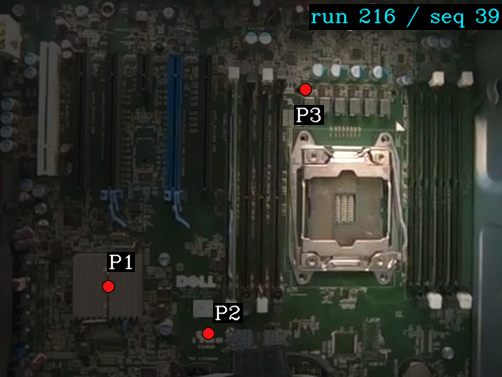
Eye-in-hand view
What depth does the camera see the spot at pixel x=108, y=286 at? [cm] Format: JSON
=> {"answer_cm": 32.4}
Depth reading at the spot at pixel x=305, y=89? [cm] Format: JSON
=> {"answer_cm": 33.8}
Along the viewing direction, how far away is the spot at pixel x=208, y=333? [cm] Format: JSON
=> {"answer_cm": 33.8}
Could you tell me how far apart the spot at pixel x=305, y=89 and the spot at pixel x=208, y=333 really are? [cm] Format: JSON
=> {"answer_cm": 18.0}
